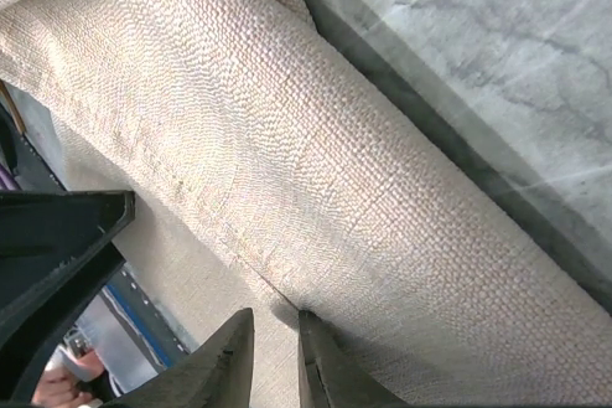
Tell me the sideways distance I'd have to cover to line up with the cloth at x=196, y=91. 0.7 inches to the left
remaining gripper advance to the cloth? Approximately 0.7 inches
